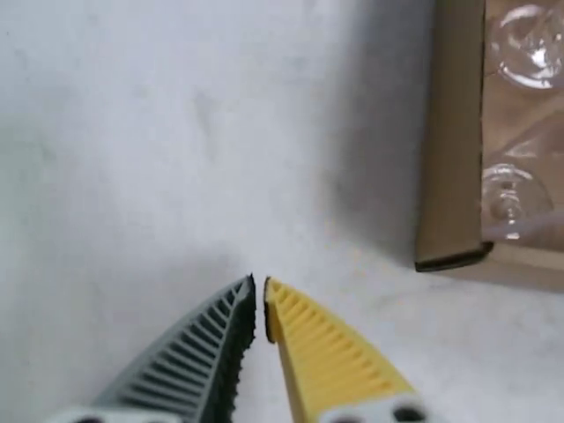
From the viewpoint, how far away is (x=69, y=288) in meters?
0.143

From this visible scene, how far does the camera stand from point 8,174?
152 mm

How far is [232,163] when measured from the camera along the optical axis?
15.1 centimetres

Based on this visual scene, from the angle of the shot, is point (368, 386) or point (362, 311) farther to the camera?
point (362, 311)

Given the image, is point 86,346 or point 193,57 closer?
point 86,346

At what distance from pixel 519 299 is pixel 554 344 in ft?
0.061

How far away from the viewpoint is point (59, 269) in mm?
145

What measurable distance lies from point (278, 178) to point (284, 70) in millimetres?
45

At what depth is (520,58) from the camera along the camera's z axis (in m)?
0.158

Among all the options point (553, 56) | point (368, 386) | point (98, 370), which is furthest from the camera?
point (553, 56)

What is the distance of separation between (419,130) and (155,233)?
0.349ft

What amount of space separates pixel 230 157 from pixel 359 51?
67mm

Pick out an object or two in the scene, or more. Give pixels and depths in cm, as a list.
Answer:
- white table (176, 132): 15.4 cm

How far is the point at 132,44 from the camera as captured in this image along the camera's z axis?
0.534 ft

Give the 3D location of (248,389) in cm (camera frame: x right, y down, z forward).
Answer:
(-1.1, 6.0, 13.6)

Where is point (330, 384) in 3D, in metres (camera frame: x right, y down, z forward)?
(0.010, 0.036, 0.085)

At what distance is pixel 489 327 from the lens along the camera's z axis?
138 millimetres

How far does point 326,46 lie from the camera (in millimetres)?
161
